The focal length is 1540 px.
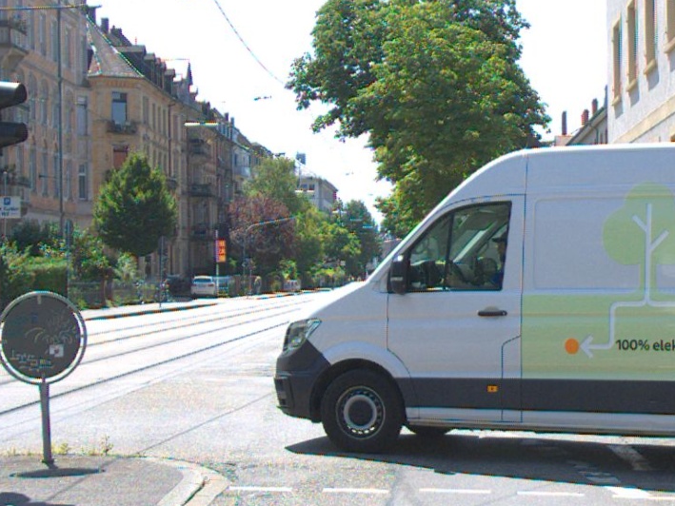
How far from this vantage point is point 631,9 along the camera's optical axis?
1223 inches

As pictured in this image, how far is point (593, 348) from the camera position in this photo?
12.3 m

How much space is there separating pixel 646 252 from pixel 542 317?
3.28ft

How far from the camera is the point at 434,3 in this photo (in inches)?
2092

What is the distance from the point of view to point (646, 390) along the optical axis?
12.1m

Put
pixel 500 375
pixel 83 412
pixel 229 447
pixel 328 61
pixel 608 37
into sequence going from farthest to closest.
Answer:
pixel 328 61
pixel 608 37
pixel 83 412
pixel 229 447
pixel 500 375

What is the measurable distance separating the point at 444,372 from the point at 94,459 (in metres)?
2.93

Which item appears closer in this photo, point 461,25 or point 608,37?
point 608,37

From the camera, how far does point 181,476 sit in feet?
37.9

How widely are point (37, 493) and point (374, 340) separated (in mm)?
3565

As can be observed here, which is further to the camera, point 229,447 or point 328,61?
point 328,61

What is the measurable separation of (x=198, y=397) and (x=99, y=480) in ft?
26.5

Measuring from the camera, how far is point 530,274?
1267cm

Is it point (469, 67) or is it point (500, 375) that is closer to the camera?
point (500, 375)

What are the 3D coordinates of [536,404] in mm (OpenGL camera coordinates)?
(1630, -1188, -12502)

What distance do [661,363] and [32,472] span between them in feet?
16.1

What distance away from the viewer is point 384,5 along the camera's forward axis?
6316 centimetres

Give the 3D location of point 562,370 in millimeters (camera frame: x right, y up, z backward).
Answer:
(1834, -915, -12446)

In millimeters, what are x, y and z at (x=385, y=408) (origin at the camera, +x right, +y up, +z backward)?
(407, -1263, -13092)

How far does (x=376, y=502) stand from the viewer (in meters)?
10.5

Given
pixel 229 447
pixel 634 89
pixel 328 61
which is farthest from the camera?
pixel 328 61

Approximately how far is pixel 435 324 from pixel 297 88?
4884 centimetres

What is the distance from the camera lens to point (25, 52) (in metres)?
80.7
